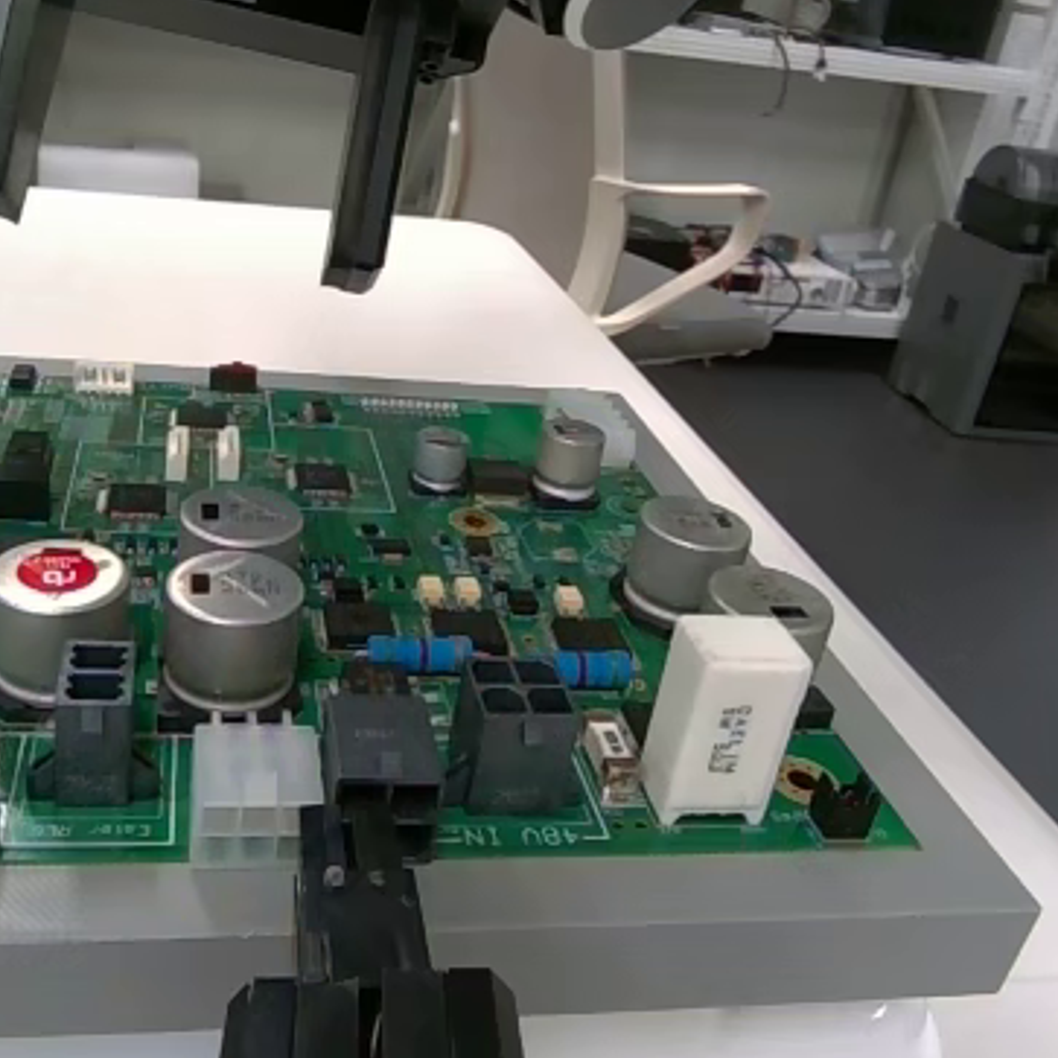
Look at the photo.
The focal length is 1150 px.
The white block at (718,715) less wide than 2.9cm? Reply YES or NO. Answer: YES.
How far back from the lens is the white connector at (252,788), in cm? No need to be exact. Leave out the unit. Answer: 13
